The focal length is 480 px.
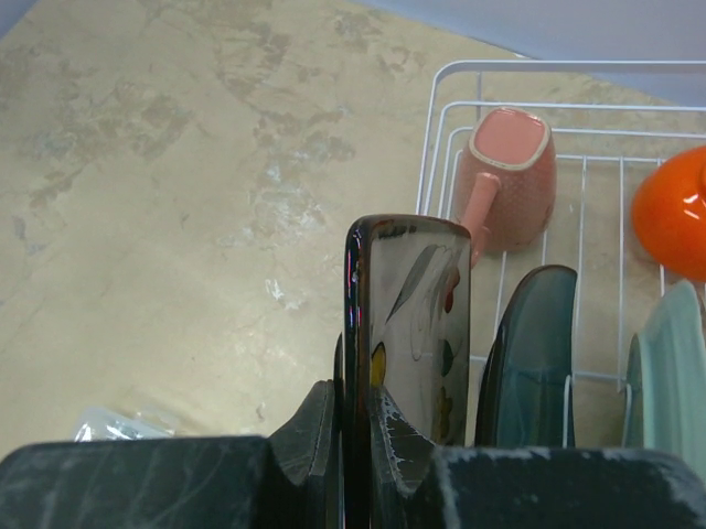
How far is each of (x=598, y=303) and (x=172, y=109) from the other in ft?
1.683

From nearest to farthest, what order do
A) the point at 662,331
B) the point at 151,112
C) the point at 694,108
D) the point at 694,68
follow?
the point at 662,331 → the point at 694,68 → the point at 694,108 → the point at 151,112

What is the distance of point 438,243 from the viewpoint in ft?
0.489

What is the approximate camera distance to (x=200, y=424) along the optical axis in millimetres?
431

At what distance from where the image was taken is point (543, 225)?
0.378 m

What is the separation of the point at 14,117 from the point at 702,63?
77.0cm

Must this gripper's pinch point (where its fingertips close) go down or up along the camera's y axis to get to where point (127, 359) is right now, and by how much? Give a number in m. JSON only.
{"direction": "down", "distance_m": 0.056}

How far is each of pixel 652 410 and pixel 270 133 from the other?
44.9cm

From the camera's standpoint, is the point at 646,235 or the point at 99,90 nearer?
the point at 646,235

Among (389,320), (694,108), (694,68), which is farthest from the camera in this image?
(694,108)

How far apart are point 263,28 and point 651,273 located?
51.6cm

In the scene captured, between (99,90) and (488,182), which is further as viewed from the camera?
(99,90)

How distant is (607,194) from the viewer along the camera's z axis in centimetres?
42.1

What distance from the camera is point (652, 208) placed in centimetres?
35.8

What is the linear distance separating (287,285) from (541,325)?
25.0cm

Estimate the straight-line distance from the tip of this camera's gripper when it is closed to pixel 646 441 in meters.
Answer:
0.147

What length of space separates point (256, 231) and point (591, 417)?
34.6 centimetres

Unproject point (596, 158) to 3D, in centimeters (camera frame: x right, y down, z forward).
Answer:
(22.3, -9.8, 43.4)

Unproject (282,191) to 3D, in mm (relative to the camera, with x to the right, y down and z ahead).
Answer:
(-73, -77, 504)

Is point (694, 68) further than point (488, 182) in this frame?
Yes

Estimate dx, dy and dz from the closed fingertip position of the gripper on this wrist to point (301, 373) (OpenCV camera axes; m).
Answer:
(-0.046, 0.059, 0.282)

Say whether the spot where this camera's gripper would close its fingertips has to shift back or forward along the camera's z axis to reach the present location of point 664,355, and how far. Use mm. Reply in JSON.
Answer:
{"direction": "forward", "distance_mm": 66}

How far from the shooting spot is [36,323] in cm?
51.2

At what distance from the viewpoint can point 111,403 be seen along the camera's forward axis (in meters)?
0.459

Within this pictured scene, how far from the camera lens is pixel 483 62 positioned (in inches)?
14.57

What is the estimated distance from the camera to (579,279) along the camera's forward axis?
0.398m

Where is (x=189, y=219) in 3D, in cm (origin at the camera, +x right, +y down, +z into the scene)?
(-17.6, -4.8, 51.7)
